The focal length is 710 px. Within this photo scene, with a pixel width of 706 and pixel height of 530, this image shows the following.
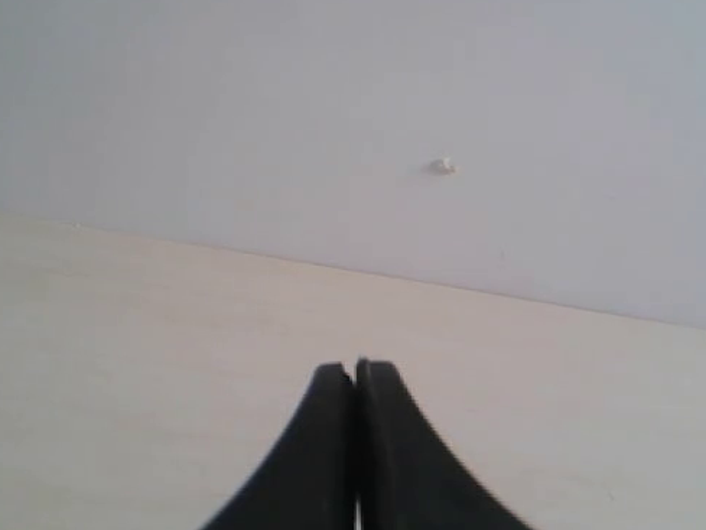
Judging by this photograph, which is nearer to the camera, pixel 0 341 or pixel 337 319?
pixel 0 341

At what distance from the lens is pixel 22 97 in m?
0.66

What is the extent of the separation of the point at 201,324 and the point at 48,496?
21.6 cm

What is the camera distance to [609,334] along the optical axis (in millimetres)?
748

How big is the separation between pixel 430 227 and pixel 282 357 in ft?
0.80

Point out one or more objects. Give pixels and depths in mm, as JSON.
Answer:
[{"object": "grey-blue wall", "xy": [250, 41], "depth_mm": 648}]

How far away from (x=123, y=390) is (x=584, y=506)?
32.1 cm

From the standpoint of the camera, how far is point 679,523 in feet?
1.60

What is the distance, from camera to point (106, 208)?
2.359 ft

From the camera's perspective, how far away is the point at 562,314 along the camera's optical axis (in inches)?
30.35

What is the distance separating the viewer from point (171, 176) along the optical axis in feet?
2.31

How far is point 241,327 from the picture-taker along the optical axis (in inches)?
23.94

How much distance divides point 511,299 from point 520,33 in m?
0.28

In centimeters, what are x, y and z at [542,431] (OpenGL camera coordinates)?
(14.5, -12.7, -55.6)

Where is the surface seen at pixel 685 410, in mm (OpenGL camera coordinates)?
(287, -125, -631)

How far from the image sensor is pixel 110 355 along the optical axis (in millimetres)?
534

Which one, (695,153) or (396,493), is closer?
(396,493)

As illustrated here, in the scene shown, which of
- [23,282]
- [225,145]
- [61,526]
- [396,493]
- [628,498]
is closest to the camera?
[396,493]
